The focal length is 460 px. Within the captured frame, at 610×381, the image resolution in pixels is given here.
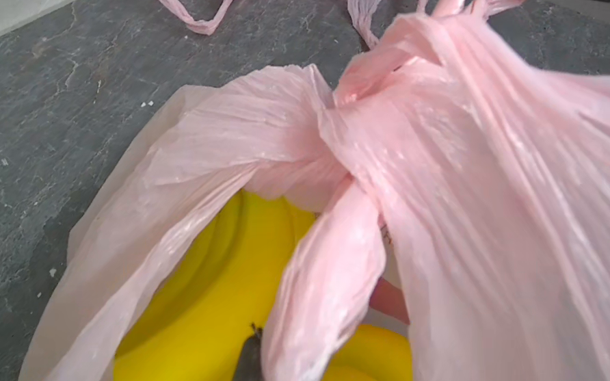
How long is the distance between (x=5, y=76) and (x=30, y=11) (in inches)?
5.33

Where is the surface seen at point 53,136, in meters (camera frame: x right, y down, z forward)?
(-0.234, -0.048, 0.409)

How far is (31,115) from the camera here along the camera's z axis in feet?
1.38

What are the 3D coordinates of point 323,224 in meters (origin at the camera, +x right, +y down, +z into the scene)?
(0.003, 0.005, 0.091)

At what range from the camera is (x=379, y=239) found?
8.9cm

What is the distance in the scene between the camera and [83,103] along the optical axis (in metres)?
0.43

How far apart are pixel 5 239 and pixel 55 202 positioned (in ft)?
0.14

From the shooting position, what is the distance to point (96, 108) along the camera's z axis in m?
0.43

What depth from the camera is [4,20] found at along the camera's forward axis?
0.51 metres

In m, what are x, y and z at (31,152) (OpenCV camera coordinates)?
(-0.246, -0.032, 0.397)

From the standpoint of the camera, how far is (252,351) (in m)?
0.09

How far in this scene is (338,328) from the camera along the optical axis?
0.09m

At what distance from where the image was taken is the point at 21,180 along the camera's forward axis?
380mm

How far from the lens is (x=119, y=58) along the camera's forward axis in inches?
18.72
